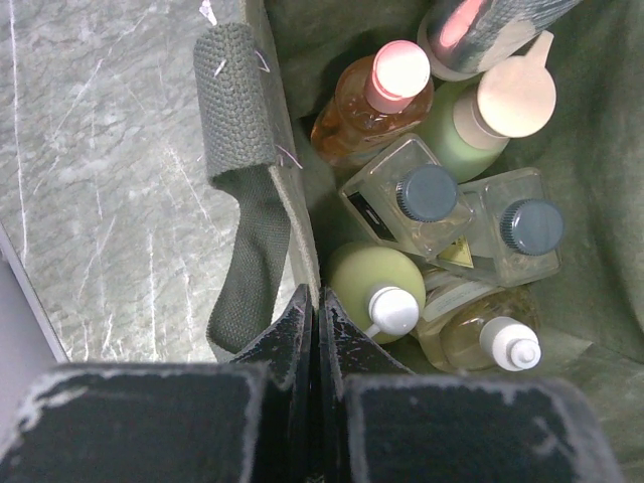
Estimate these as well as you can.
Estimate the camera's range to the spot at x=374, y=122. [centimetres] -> About 23.8 cm
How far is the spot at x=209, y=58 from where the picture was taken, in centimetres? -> About 11.2 cm
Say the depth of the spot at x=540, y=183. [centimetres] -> About 25.8 cm
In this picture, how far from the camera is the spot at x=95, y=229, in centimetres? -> About 40.0 cm
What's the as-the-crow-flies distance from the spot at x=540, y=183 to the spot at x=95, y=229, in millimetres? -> About 403 mm
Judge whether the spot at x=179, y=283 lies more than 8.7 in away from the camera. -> Yep
